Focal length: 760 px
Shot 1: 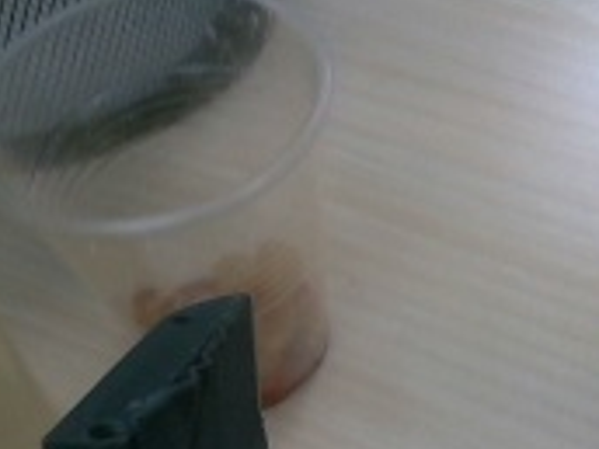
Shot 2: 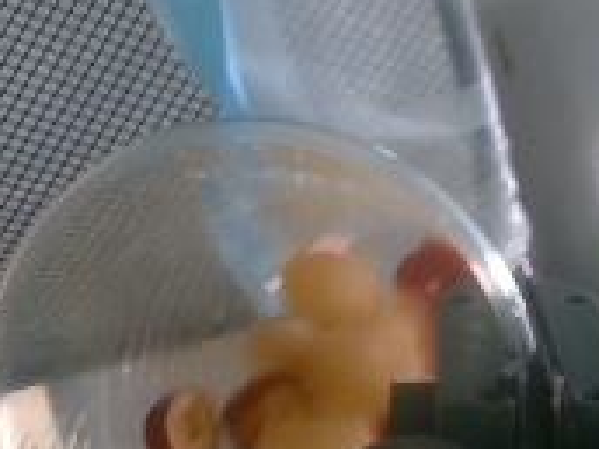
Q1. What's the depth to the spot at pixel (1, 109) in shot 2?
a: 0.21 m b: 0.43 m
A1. a: 0.21 m

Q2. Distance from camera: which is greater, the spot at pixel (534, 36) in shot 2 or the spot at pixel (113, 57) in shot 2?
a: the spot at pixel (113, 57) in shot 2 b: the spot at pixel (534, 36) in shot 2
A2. b: the spot at pixel (534, 36) in shot 2

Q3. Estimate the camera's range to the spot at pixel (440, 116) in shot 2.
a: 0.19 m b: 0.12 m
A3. a: 0.19 m

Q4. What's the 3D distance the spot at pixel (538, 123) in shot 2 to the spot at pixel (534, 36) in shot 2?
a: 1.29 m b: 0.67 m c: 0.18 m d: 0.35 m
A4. d: 0.35 m

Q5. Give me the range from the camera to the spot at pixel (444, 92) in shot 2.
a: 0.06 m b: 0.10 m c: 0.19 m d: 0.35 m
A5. c: 0.19 m

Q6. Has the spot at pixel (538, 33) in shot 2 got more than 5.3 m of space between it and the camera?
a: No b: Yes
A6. a: No

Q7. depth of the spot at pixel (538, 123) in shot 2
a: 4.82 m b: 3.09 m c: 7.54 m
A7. b: 3.09 m

